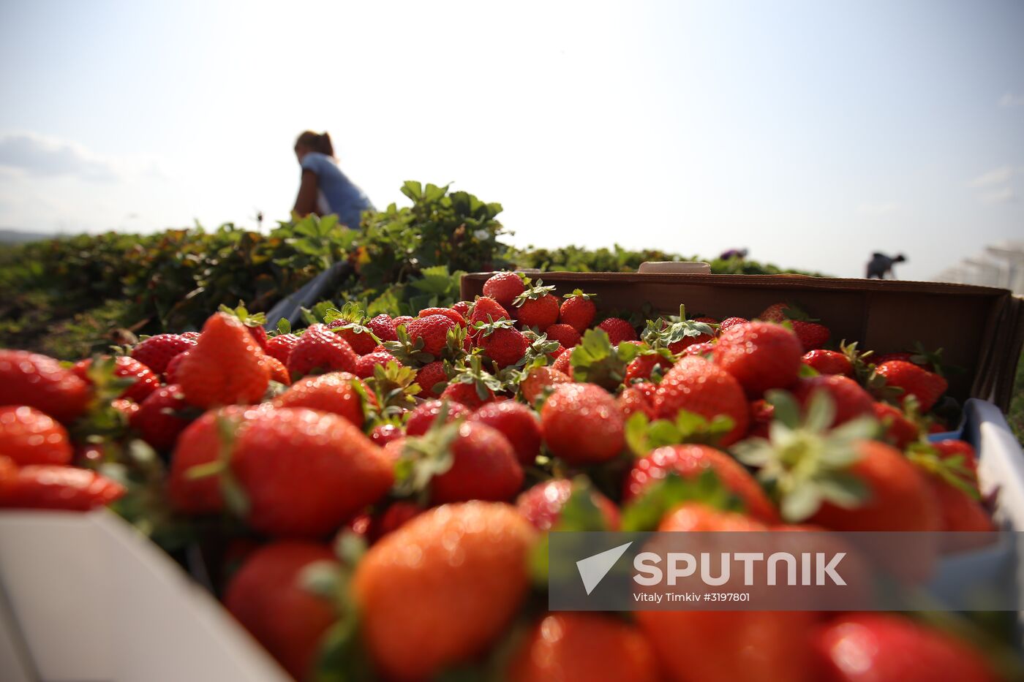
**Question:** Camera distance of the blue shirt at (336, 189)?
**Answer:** ~4.01 metres

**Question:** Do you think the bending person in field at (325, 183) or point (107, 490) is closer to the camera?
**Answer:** point (107, 490)

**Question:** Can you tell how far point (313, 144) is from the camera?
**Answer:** ~4.10 metres

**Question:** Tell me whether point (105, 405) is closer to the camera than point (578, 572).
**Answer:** nope

